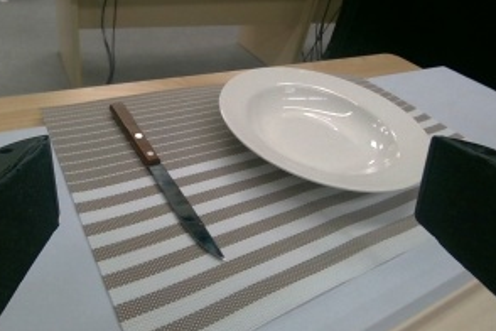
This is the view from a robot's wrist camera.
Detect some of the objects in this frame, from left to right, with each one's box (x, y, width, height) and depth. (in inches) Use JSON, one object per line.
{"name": "knife with wooden handle", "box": [110, 103, 114, 155], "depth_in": 11.1}
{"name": "white plate", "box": [219, 68, 210, 125], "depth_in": 16.1}

